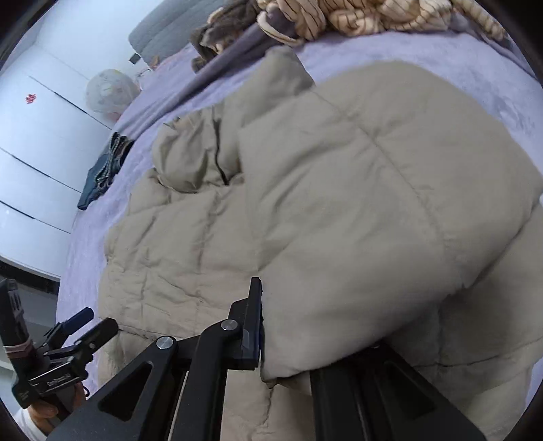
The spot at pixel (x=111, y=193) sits 17.8 inches from the camera.
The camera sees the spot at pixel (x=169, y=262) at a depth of 7.2 inches.
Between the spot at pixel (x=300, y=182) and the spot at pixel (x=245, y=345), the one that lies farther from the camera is the spot at pixel (x=300, y=182).
